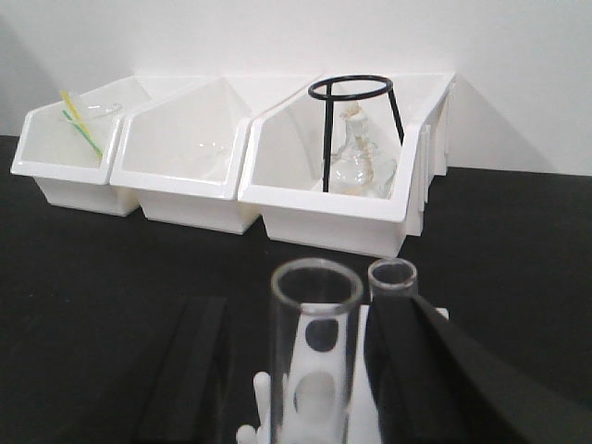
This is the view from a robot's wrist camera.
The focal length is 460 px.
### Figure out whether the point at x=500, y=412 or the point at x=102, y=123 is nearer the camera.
The point at x=500, y=412.

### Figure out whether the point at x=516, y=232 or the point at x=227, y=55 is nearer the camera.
The point at x=516, y=232.

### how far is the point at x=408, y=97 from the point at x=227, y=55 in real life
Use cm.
25.5 cm.

